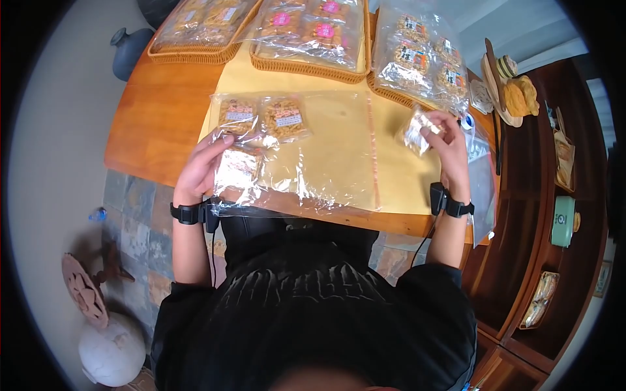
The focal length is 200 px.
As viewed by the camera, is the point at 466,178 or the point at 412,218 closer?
the point at 466,178

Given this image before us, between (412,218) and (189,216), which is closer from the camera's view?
(189,216)

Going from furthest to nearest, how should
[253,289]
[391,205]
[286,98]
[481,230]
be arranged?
1. [481,230]
2. [391,205]
3. [286,98]
4. [253,289]

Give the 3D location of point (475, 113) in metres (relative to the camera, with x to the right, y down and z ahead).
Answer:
(0.514, -0.257, 0.452)

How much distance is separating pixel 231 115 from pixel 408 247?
1.251 m

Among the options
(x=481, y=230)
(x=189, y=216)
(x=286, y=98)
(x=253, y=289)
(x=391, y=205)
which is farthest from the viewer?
(x=481, y=230)

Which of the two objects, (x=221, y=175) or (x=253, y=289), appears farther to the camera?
(x=221, y=175)

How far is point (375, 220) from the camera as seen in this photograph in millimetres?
400

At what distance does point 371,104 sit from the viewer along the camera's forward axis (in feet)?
1.266

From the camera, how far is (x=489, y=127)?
0.463 metres

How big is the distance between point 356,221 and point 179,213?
0.338m

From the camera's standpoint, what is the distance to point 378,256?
1.188 meters

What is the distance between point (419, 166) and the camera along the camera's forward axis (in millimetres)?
404

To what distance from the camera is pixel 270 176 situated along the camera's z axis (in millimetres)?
354

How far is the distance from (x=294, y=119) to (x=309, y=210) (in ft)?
0.551

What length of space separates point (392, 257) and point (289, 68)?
119.2 cm

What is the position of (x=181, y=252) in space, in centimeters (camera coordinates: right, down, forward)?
(-25.5, 11.3, 30.9)

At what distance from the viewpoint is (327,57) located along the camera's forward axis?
0.315 meters

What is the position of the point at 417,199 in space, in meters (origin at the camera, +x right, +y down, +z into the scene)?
(0.227, 0.014, 0.404)

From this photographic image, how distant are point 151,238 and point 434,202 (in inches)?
57.13

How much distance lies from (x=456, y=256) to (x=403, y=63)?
0.409 meters

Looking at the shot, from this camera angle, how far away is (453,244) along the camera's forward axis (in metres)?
0.337

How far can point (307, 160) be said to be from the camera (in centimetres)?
37.3
